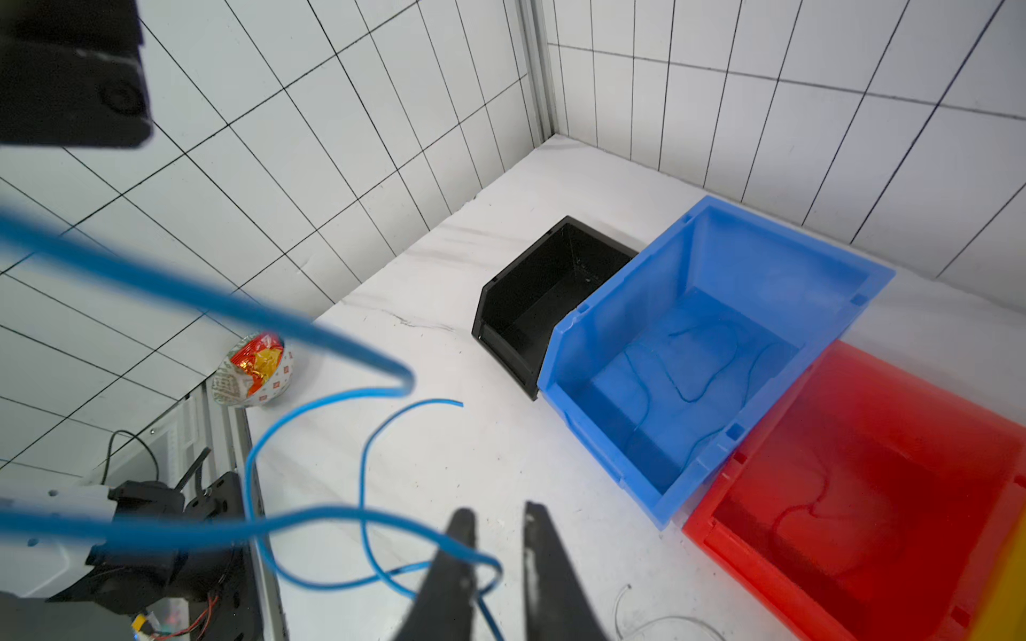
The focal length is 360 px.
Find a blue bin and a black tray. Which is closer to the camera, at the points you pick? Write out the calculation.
Blue bin: at (678, 352), depth ≈ 39.0 cm
Black tray: at (572, 259), depth ≈ 48.5 cm
Compare the depths: 39.0 < 48.5
Answer: blue bin
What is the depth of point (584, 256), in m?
0.460
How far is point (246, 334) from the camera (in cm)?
60.2
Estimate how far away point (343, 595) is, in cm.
35.8
